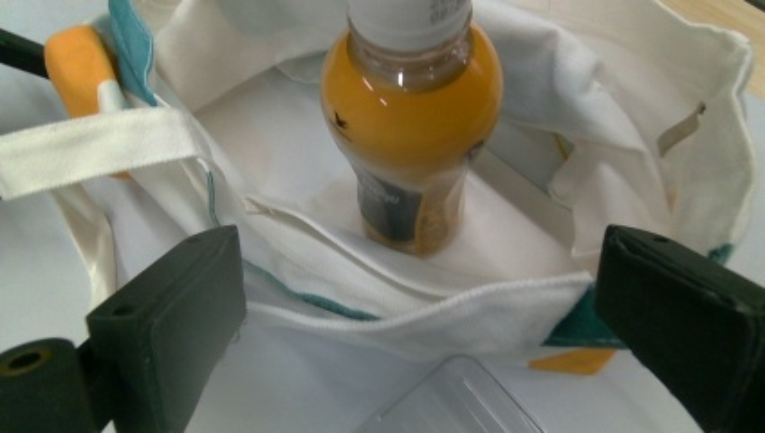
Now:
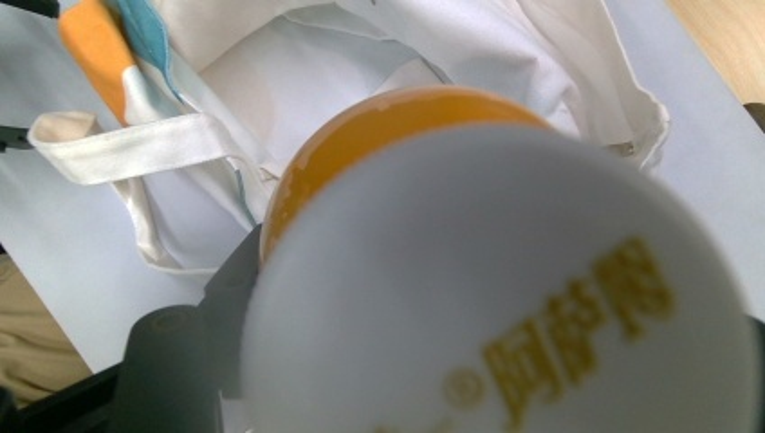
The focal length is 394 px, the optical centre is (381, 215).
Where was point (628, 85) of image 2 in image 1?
[675, 37]
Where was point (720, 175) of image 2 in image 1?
out of view
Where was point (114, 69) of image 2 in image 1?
[91, 83]
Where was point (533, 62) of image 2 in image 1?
[553, 35]
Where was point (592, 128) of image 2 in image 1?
[637, 121]
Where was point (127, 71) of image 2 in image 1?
[104, 83]
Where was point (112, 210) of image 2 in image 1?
[72, 280]
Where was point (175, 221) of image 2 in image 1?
hidden
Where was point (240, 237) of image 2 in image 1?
hidden
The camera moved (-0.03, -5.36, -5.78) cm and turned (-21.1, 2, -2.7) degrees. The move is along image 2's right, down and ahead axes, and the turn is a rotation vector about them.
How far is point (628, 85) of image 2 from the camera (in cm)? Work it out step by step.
Match in image 1: (675, 37)
Lens distortion: small
Without the rotation = (675, 37) rotated by (21.1, -2, 2.7) degrees = (746, -154)
Disparity in y = -154 − 85 = -239 px
Pixels from centre = -154 − 215 = -369 px
Depth = (focal length × move down − pixels from centre × move ahead) ÷ disparity = (394 × (-5.36) − (-369) × (-5.78)) ÷ (-239) = (-2111.84 − 2132.82) ÷ (-239) = -4244.66 ÷ (-239) = 17.8 cm
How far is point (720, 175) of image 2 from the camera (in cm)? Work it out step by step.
Match in image 1: out of view, so can't triangulate
Estimated depth ≈ 27.6 cm
